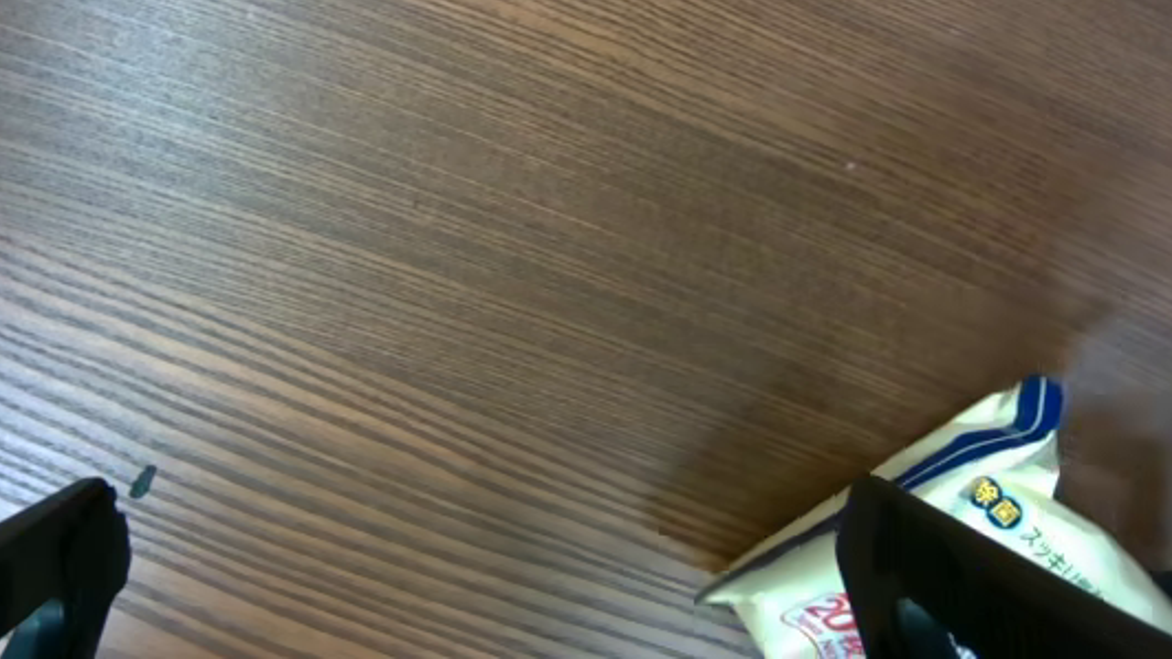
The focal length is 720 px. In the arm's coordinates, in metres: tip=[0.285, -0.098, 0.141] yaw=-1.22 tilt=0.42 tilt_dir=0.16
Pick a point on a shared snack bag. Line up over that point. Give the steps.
Shared snack bag: pixel (774, 578)
Going straight down, the gripper lands at: (443, 341)
Error right in the image ≈ 0.105 m
Error up in the image ≈ -0.071 m
Image right, in the arm's axes = (cos(yaw), sin(yaw)) = (cos(-1.22), sin(-1.22)) = (0.344, -0.939)
Image up, in the arm's axes = (-sin(yaw), cos(yaw)) = (0.939, 0.344)
Move = error right × image right + error up × image up = 0.105 × (0.344, -0.939) + (-0.071) × (0.939, 0.344) = (-0.031, -0.123) m
Goal = tip + move = (0.285, -0.098) + (-0.031, -0.123) = (0.254, -0.221) m
Distance to move = √((-0.031)² + (-0.123)²) = 0.127 m
Lined up before moving (within 0.02 m)? 0.127 ≥ 0.02, so no
